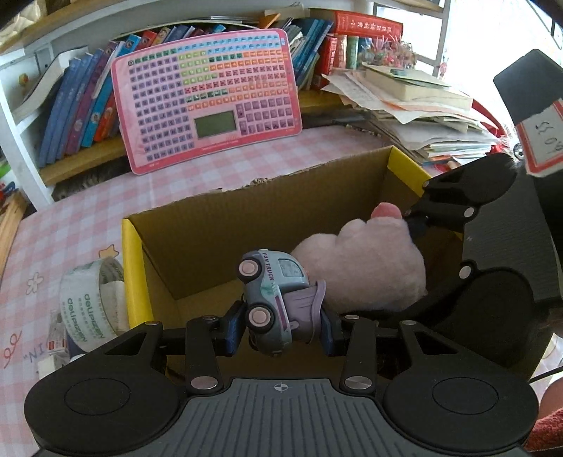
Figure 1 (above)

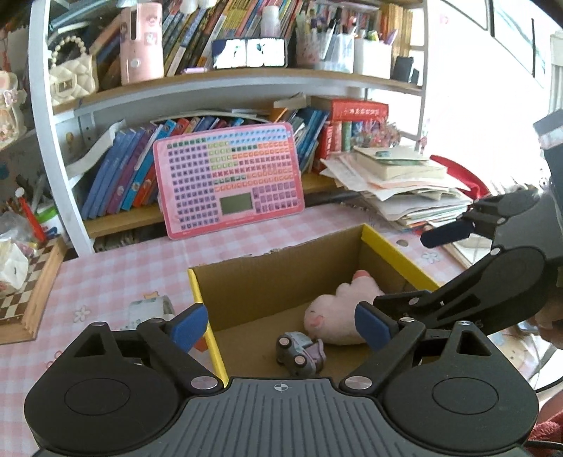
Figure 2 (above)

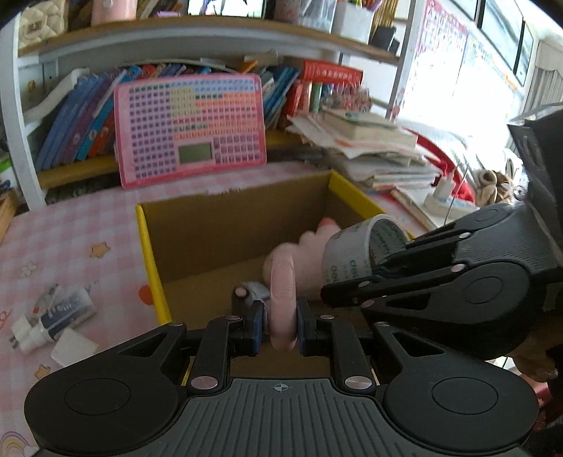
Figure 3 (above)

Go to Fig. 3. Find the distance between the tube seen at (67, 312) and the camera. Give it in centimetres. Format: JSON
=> {"result_cm": 21.1}
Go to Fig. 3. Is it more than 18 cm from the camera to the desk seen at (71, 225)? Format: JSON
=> {"result": true}
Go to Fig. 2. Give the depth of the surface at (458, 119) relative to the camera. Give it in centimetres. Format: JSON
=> {"result_cm": 108.5}
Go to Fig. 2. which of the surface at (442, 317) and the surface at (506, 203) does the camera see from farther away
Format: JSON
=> {"result": "surface at (506, 203)"}
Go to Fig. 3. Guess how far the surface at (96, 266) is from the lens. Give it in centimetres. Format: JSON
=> {"result_cm": 30.1}
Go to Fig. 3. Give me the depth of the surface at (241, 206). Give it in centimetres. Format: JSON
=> {"result_cm": 28.8}
